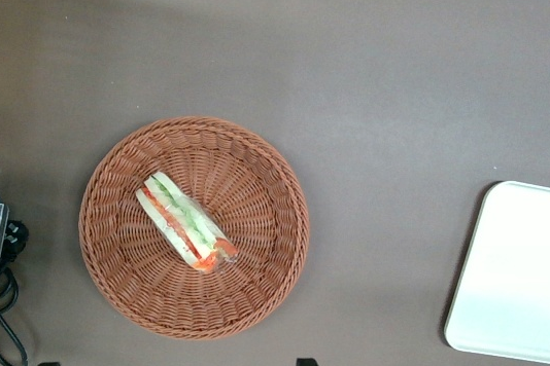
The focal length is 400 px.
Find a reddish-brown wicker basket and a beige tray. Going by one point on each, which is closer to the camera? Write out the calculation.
Reddish-brown wicker basket: at (111, 283), depth ≈ 52.8 cm
Beige tray: at (513, 272), depth ≈ 59.5 cm
Depths: 52.8 < 59.5
Answer: reddish-brown wicker basket
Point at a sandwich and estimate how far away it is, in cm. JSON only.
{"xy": [185, 224], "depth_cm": 45.7}
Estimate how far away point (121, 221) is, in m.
0.54
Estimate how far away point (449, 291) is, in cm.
60.0
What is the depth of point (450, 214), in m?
0.58
